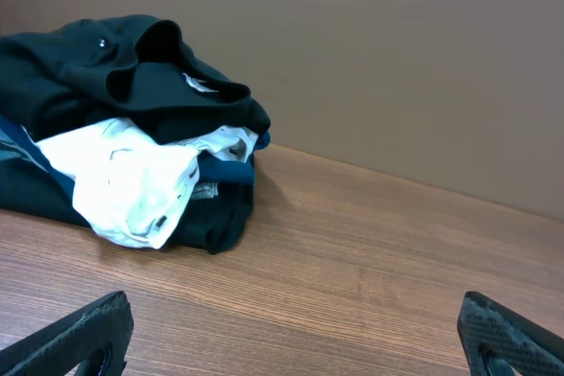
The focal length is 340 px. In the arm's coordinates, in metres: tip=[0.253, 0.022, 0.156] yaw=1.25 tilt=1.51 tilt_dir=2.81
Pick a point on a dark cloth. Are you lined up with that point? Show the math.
Dark cloth: at (87, 73)
Going straight down, the gripper lands: below the image
Error right in the image ≈ -0.178 m
Error up in the image ≈ 0.227 m
Image right, in the arm's axes = (cos(yaw), sin(yaw)) = (cos(1.25), sin(1.25)) = (0.315, 0.949)
Image up, in the arm's axes = (-sin(yaw), cos(yaw)) = (-0.949, 0.315)
Move = error right × image right + error up × image up = -0.178 × (0.315, 0.949) + 0.227 × (-0.949, 0.315) = (-0.271, -0.097) m
Goal = tip + move = (0.253, 0.022) + (-0.271, -0.097) = (-0.018, -0.075) m
Length of the move = √((-0.271)² + (-0.097)²) = 0.288 m
Lined up (within 0.02 m)? 0.288 ≥ 0.02, so no
